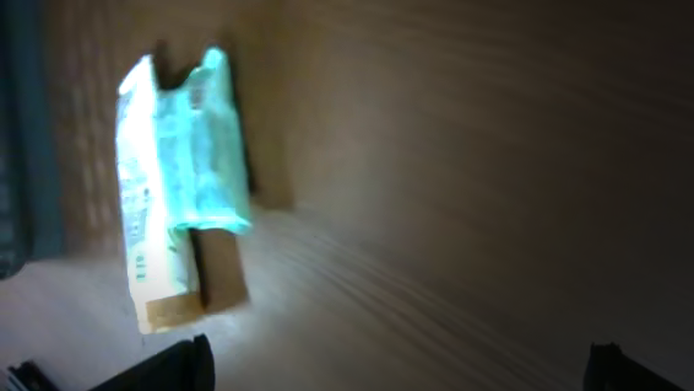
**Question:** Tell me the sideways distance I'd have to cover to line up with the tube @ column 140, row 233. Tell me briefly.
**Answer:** Estimate: 19.5 cm to the left.

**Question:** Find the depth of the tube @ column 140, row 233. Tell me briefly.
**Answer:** About 30.9 cm.

